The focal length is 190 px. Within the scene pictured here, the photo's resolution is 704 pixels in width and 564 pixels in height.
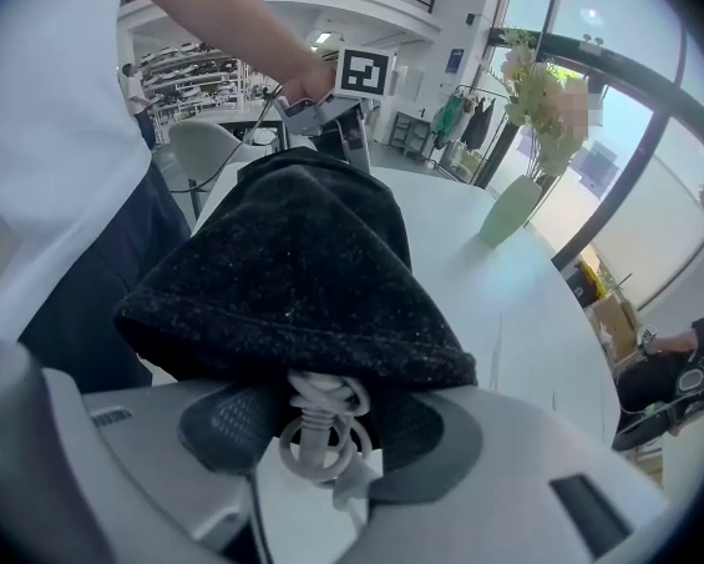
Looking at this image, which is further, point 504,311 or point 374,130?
point 374,130

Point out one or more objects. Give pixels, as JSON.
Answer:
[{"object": "white coiled cord", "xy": [315, 438]}, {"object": "bag", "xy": [297, 257]}]

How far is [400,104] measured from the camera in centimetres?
275.9

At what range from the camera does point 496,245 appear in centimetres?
28.9

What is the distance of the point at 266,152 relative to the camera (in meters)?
0.649

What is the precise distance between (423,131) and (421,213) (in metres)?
3.675

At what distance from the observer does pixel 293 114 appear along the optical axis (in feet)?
0.623

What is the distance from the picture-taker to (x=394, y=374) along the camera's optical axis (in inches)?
2.72

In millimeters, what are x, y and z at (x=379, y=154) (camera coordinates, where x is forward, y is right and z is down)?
(2887, 522, -2212)

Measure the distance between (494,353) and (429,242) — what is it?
16.0 centimetres

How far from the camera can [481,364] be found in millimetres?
163

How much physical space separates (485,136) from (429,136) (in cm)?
104.8

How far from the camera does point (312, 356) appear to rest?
6.9cm

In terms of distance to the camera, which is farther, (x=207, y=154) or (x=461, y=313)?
(x=207, y=154)

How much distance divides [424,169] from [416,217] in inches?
131.44

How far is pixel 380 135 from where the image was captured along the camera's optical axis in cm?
333.8

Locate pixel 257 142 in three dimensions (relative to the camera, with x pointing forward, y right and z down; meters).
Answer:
(1.467, -0.927, -1.401)

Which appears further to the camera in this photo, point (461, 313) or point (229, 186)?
point (229, 186)
